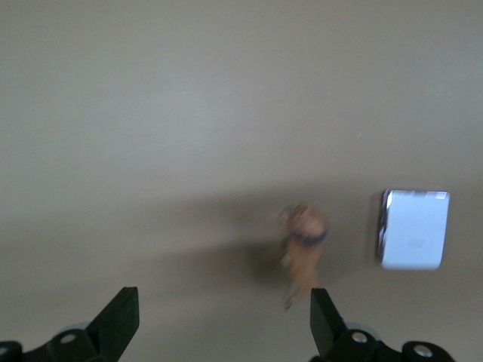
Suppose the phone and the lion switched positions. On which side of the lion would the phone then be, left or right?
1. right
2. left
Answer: 2
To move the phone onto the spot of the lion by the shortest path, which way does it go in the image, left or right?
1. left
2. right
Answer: 1
